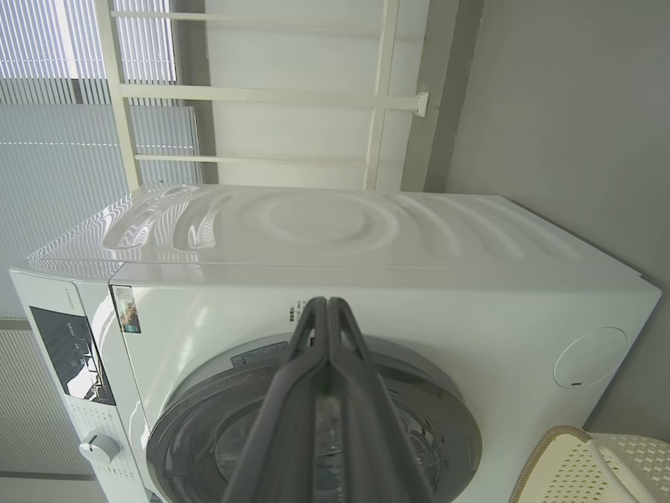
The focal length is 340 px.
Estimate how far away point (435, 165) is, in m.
0.979
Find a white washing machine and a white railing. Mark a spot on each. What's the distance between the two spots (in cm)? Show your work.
White washing machine: pixel (502, 311), depth: about 40.1 cm
White railing: pixel (377, 102), depth: about 101.0 cm
Gap in the image plane: about 50.4 cm
Depth gap = 101.0 - 40.1 = 60.9 cm
Total distance = sqrt(gap in the image plane^2 + depth gap^2) = sqrt(50.4^2 + 60.9^2) = 79.1 cm
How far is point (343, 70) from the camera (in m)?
1.043
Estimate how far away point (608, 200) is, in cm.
49.9
